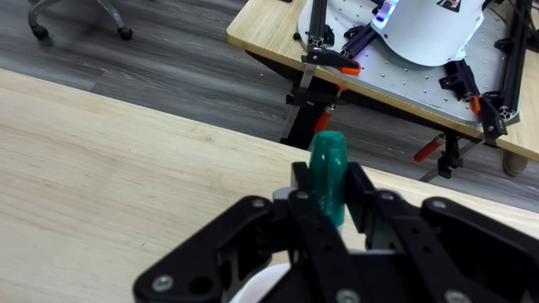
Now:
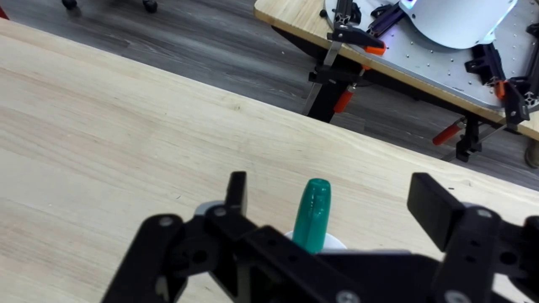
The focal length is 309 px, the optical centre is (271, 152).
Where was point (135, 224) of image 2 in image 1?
[92, 279]
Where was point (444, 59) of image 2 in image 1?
[419, 77]
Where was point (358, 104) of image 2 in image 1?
[338, 122]
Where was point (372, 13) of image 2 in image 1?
[345, 34]
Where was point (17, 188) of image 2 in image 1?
out of view
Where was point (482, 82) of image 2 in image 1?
[458, 98]
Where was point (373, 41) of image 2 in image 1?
[347, 62]
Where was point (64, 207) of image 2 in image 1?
[8, 265]
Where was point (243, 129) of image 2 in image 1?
[215, 162]
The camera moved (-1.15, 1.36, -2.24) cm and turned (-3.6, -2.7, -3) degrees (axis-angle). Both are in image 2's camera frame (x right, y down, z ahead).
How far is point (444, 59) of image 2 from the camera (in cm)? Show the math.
Match in image 1: (419, 77)
Lens distortion: small
With the camera's turn undone = (419, 77) rotated by (3.6, 2.7, 3) degrees = (444, 63)
Parallax in y = 63 - 59 = 4 px, too small to triangulate
Estimated depth ≈ 57.9 cm
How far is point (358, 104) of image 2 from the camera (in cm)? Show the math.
Match in image 1: (338, 122)
Lens distortion: small
With the camera's turn undone = (338, 122) rotated by (3.6, 2.7, 3) degrees = (356, 106)
Parallax in x = 356 - 358 = -2 px, too small to triangulate
Estimated depth ≈ 154.7 cm
